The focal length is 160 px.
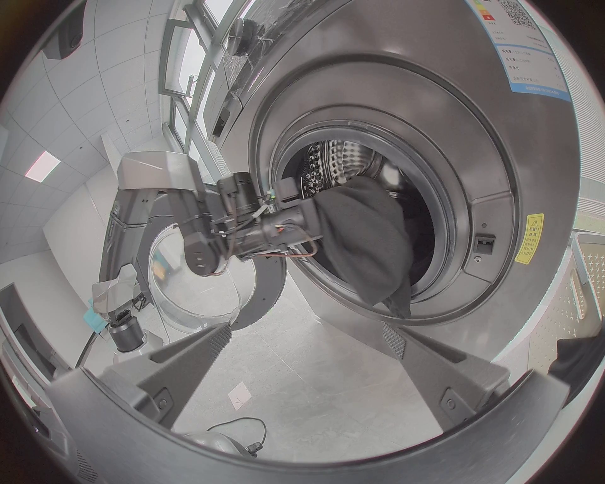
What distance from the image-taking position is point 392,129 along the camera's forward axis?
0.122 m

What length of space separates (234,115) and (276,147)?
11.0 cm

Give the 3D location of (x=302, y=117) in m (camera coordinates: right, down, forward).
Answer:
(-0.001, -0.157, 0.176)

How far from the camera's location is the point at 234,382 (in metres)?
0.518

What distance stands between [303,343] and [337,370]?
178 mm

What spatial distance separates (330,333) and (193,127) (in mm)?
3107

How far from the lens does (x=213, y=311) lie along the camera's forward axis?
1.404 feet

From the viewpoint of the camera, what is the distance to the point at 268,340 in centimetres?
65.8

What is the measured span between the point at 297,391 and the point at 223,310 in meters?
0.366

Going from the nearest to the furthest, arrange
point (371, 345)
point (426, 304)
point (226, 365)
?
point (426, 304), point (371, 345), point (226, 365)

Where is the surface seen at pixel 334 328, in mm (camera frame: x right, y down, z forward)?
(120, 341, 590)

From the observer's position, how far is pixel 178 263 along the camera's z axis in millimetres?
350

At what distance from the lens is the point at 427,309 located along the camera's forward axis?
0.214 meters

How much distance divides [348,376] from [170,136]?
15.175ft

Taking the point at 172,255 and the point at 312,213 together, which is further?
the point at 172,255

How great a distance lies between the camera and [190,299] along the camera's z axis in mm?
395

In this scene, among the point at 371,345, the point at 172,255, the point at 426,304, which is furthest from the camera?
the point at 371,345

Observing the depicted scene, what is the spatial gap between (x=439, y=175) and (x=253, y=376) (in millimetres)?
793

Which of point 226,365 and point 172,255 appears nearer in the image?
point 172,255

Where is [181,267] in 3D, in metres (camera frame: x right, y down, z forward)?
(-0.311, 0.067, 0.356)

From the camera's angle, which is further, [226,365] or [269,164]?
[226,365]

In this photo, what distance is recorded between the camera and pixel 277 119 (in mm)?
200

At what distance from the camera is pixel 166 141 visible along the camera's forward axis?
257.4 cm
